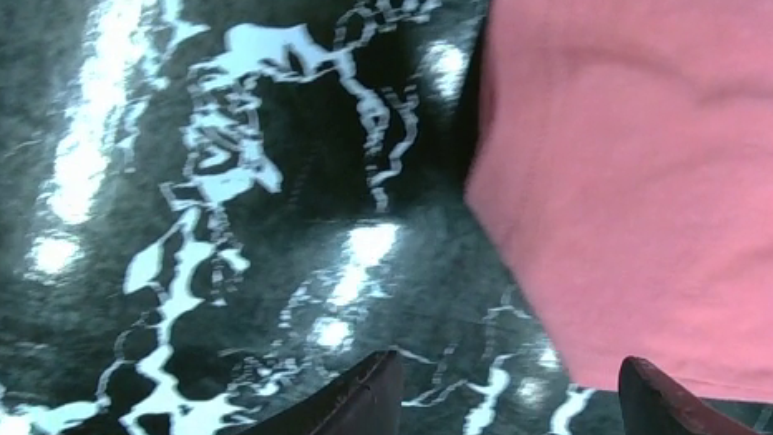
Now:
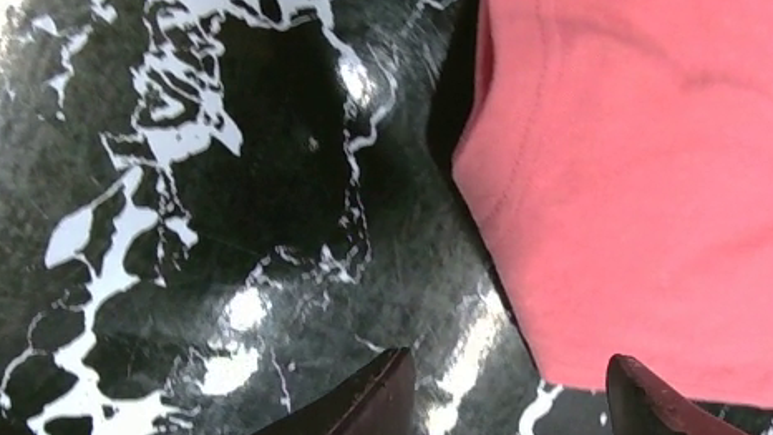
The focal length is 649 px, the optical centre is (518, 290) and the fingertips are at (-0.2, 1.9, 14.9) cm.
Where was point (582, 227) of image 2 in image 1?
[600, 243]
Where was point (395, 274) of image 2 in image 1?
[425, 289]
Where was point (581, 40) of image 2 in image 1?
[587, 69]
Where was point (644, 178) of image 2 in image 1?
[662, 193]
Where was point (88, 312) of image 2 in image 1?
[163, 329]
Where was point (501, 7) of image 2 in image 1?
[504, 46]
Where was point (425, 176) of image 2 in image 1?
[447, 201]
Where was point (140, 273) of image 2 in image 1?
[202, 295]
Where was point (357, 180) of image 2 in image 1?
[384, 207]
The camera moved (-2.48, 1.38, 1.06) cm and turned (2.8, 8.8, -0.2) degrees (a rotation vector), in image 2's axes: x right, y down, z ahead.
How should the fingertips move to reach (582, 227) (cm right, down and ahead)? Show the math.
In image 1: (600, 243)
Lens distortion: small
Without the rotation = (600, 243) rotated by (-2.8, -8.8, 0.2) degrees = (500, 275)
Parallax in x = 500 - 582 = -82 px
Pixels from centre = 500 - 518 = -18 px
Depth = (focal length * move right - pixels from centre * move ahead) / parallax = (649 * (-2.48) - (-18) * 1.06) / (-82) = (-1609.52 - (-19.08)) / (-82) = -1590.44 / (-82) = 19.4 cm
Right of the camera = (x - centre x) * depth / focal length = (582 - 518) * 19.4 / 649 = 1.9 cm
Down from the camera = (y - centre y) * depth / focal length = (227 - 290) * 19.4 / 649 = -1.9 cm
Offset = (right, down, depth) - fingertips = (1.9, -1.9, 19.4) - (-0.2, 1.9, 14.9) = (2.1, -3.8, 4.5) cm
Between the fingers? no
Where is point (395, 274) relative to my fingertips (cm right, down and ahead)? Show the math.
In image 1: (425, 289)
Lens distortion: small
Without the rotation = (425, 289) rotated by (-2.8, -8.8, 0.2) degrees = (320, 321)
Parallax in x = 320 - 395 = -75 px
Pixels from centre = 320 - 518 = -198 px
Depth = (focal length * move right - pixels from centre * move ahead) / parallax = (649 * (-2.48) - (-198) * 1.06) / (-75) = (-1609.52 - (-209.88)) / (-75) = -1399.64 / (-75) = 18.7 cm
Right of the camera = (x - centre x) * depth / focal length = (395 - 518) * 18.7 / 649 = -3.5 cm
Down from the camera = (y - centre y) * depth / focal length = (274 - 290) * 18.7 / 649 = -0.5 cm
Offset = (right, down, depth) - fingertips = (-3.5, -0.5, 18.7) - (-0.2, 1.9, 14.9) = (-3.3, -2.4, 3.8) cm
Between the fingers? no
